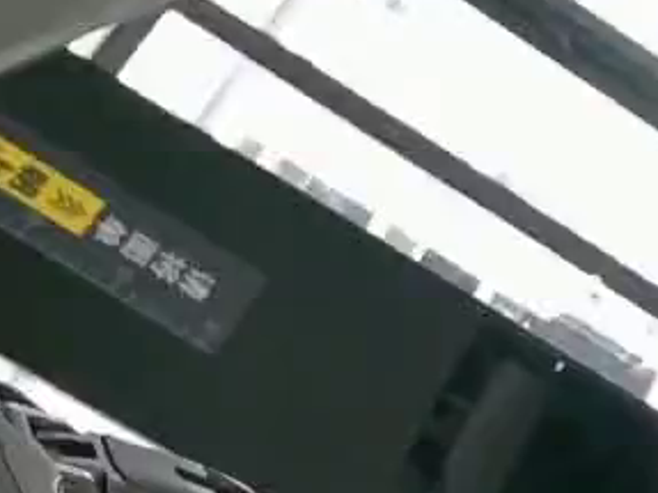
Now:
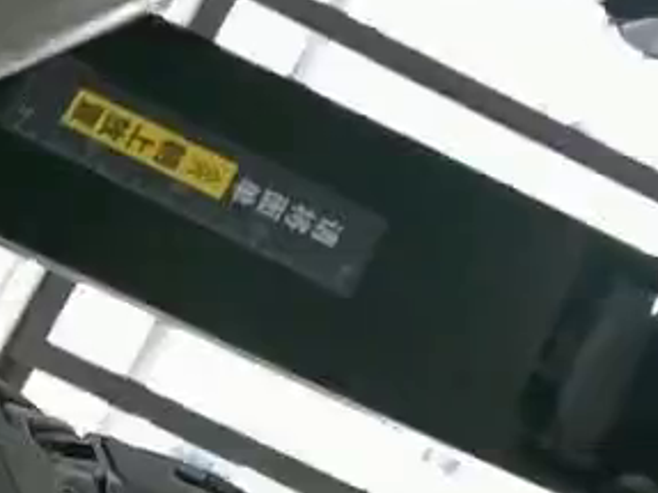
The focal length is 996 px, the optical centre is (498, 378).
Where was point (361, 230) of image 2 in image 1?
[235, 286]
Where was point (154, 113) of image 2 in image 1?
[20, 137]
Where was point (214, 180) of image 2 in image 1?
[77, 214]
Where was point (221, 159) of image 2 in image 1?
[87, 193]
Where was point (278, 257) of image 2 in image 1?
[139, 305]
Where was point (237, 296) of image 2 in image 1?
[88, 344]
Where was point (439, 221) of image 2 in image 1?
[322, 283]
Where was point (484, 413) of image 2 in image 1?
out of view
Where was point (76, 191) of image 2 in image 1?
out of view
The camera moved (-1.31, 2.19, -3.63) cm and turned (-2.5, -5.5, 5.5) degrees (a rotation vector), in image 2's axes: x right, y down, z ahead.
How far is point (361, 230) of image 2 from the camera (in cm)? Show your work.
Same point in image 1: (235, 286)
Lens distortion: small
Without the rotation = (235, 286) rotated by (2.5, 5.5, -5.5) degrees = (325, 265)
Shift in x = 325 - 361 = -36 px
Pixels from centre = 325 - 498 = -173 px
Depth = (focal length × move right - pixels from centre × move ahead) / shift = (996 × (-1.31) - (-173) × (-3.63)) / (-36) = (-1304.76 - 627.99) / (-36) = -1932.75 / (-36) = 53.7 cm
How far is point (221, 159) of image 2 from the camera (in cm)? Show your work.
Same point in image 1: (87, 193)
Lens distortion: small
Without the rotation = (87, 193) rotated by (2.5, 5.5, -5.5) degrees = (175, 190)
Shift in x = 175 - 221 = -46 px
Pixels from centre = 175 - 498 = -323 px
Depth = (focal length × move right - pixels from centre × move ahead) / shift = (996 × (-1.31) - (-323) × (-3.63)) / (-46) = (-1304.76 - 1172.49) / (-46) = -2477.25 / (-46) = 53.9 cm
